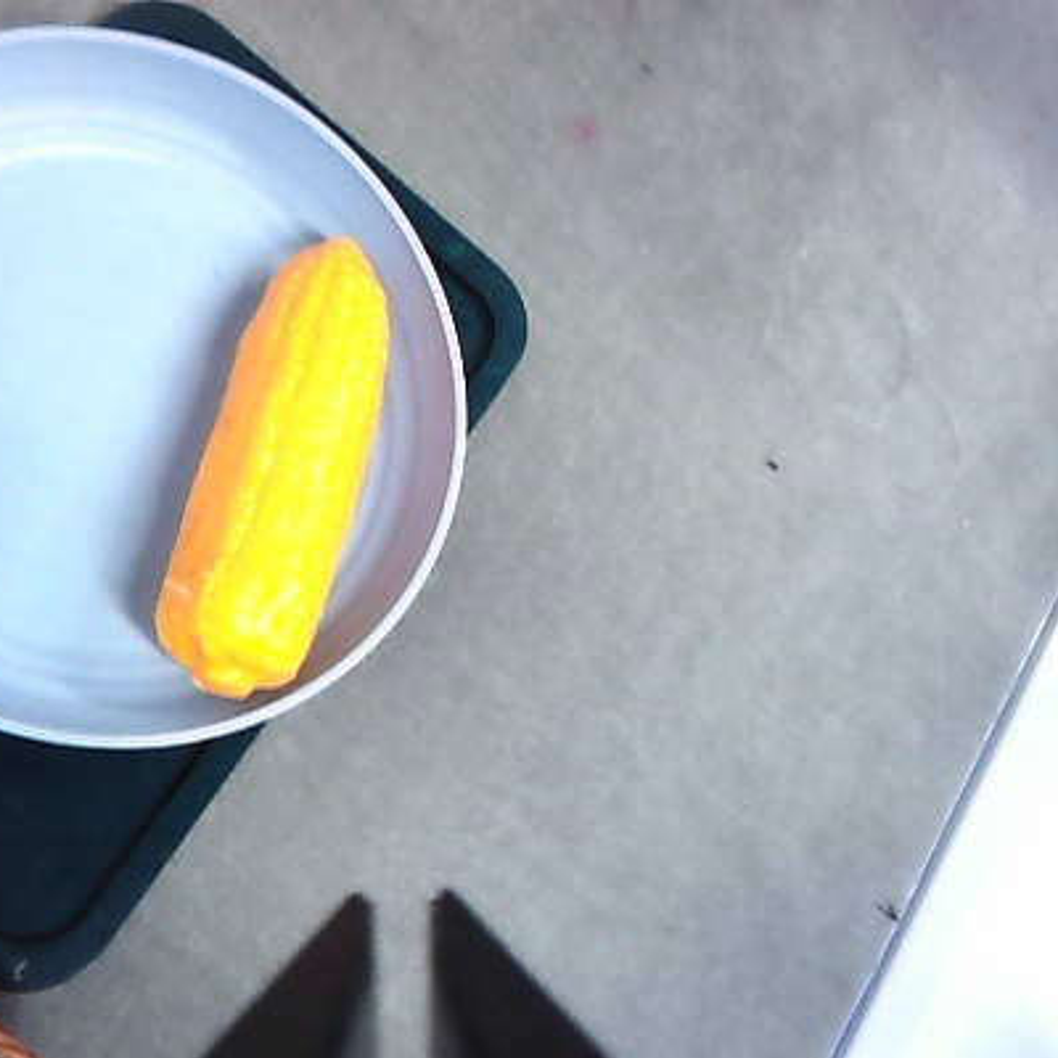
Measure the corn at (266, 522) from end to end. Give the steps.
Real size ~ 14.0 cm
Edges: (210, 690), (359, 246)
Apparent size = sqrt((359 - 210)**2 + (690 - 246)**2) = 468 px
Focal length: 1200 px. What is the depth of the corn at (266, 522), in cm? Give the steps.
Depth = focal length * real size / apparent size = 1200 * 14.0 / 468 = 35.9 cm
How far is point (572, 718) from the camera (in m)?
0.395
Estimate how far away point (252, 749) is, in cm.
36.1
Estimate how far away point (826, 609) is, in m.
0.431
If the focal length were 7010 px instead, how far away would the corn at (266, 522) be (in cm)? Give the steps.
Depth = focal length * real size / apparent size = 7010 * 14.0 / 468 = 209.7 cm
